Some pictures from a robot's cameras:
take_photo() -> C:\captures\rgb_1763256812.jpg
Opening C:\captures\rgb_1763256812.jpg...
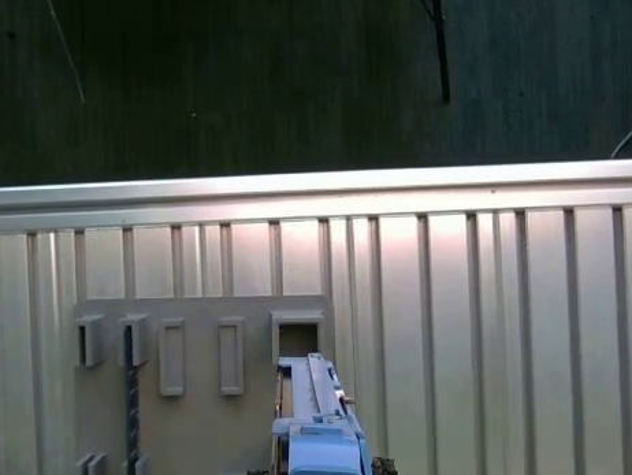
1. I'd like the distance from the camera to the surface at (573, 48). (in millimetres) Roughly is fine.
Approx. 1328 millimetres
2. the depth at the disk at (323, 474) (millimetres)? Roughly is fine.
Approx. 123 millimetres
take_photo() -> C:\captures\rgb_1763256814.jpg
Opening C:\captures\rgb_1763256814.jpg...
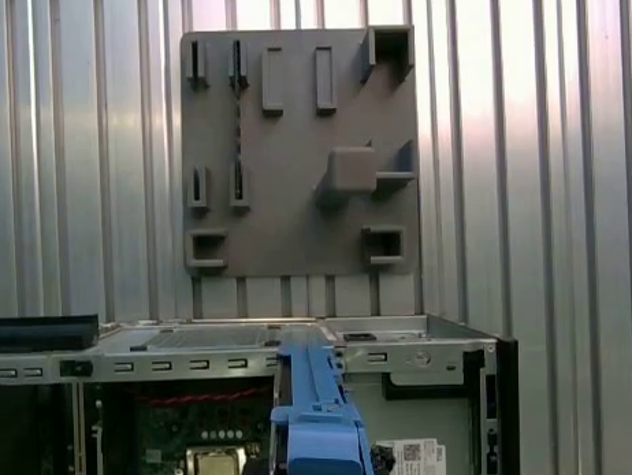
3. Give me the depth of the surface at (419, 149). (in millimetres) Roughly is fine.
Approx. 497 millimetres
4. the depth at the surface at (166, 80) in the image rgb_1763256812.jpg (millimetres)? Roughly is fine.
Approx. 1266 millimetres
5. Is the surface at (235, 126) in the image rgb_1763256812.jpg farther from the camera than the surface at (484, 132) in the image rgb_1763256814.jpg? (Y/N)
Y
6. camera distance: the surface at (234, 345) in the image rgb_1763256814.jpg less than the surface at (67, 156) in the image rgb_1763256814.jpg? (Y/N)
Y
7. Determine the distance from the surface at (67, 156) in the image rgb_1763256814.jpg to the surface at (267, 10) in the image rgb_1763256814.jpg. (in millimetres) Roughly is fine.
Approx. 222 millimetres
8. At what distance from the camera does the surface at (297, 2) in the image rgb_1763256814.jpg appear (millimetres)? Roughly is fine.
Approx. 496 millimetres
